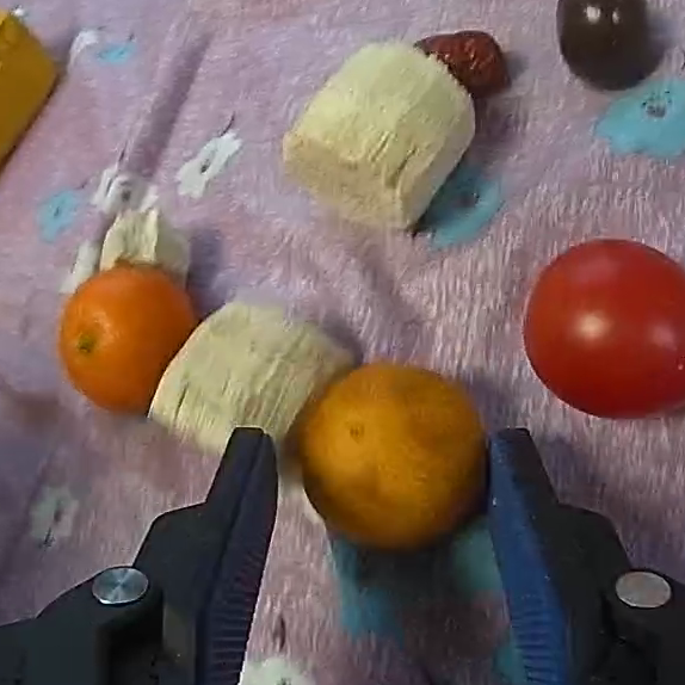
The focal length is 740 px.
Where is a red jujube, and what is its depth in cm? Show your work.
Location: (469, 57)
Endpoints: (444, 32), (505, 87)
Size in pixels = sqrt((505 - 444)^2 + (87 - 32)^2) = 82 px
Real size ≈ 2.0 cm
Depth = focal length * real size / size in pixels = 740 * 2.0 / 82 = 18.0 cm
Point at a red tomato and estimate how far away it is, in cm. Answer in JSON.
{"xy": [621, 329], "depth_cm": 10.6}
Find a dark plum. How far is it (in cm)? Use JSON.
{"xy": [606, 28], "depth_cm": 14.9}
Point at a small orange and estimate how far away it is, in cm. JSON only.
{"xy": [394, 473], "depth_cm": 11.0}
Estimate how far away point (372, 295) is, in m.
0.16
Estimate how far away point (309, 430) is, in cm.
12.1
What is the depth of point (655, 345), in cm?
10.4
